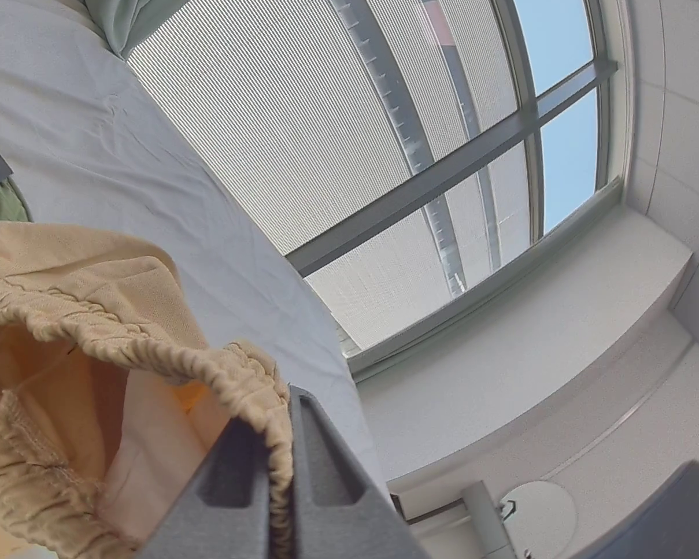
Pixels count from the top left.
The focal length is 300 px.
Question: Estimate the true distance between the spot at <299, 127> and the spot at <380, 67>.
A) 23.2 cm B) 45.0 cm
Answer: B) 45.0 cm

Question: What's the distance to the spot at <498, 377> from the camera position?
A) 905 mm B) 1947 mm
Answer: B) 1947 mm

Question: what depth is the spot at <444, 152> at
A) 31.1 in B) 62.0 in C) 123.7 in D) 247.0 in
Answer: B) 62.0 in

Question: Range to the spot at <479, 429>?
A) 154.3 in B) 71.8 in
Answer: B) 71.8 in

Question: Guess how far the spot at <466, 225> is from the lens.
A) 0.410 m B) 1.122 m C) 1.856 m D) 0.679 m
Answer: C) 1.856 m

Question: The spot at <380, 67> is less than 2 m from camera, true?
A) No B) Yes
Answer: B) Yes

